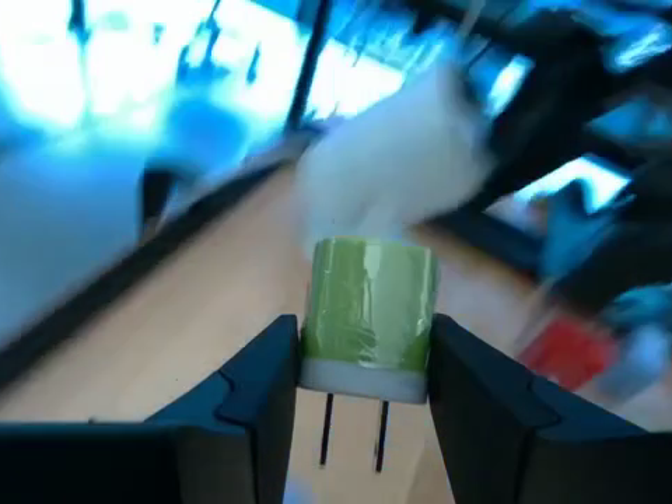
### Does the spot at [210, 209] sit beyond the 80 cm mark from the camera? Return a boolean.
false

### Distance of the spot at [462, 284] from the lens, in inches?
Approximately 16 in.

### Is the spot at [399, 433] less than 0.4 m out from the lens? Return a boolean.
true

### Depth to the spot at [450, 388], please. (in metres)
I'd estimate 0.09 m.

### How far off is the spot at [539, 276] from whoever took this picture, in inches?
About 18 in from the camera.

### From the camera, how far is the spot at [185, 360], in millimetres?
Roughly 285 mm from the viewpoint.

